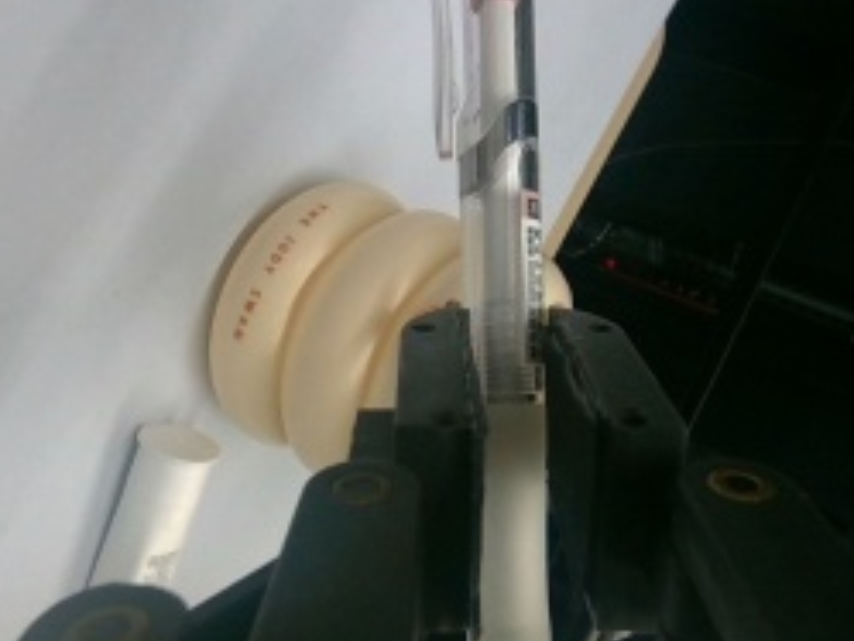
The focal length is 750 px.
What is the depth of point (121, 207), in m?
0.202
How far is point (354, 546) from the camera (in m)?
0.060
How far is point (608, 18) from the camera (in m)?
0.448
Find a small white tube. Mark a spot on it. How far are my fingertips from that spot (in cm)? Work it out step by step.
Where the fingertips would meet: pixel (496, 371), depth ~ 11.2 cm
Small white tube: pixel (138, 557), depth ~ 23.8 cm
Ahead = object depth - fingertip depth = 23.8 - 11.2 = 12.6 cm
Right of the fingertips ~ -10.5 cm
Down from the fingertips ~ 6.7 cm
Total distance = sqrt(ahead**2 + right**2 + down**2) = sqrt(12.6**2 + (-10.5)**2 + 6.7**2) = 17.7 cm
